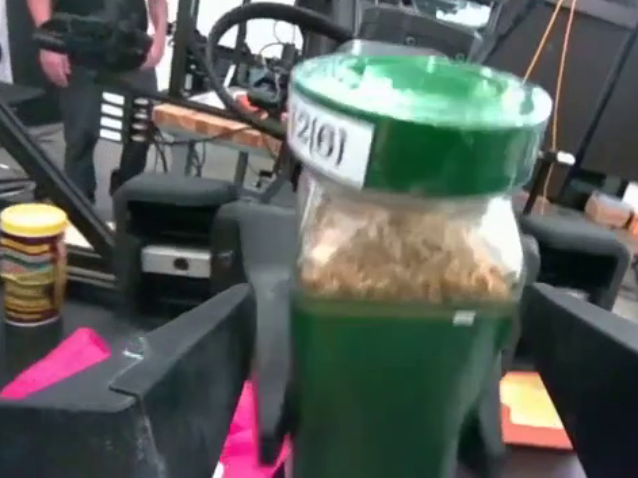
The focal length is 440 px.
[INFO] side shift to align with the yellow lid: 31.1 centimetres to the left
[INFO] forward reach from fingertips to the yellow lid: 27.7 centimetres
[INFO] Up or down in image to aim the gripper at the green-lidded jar near [416, 127]: up
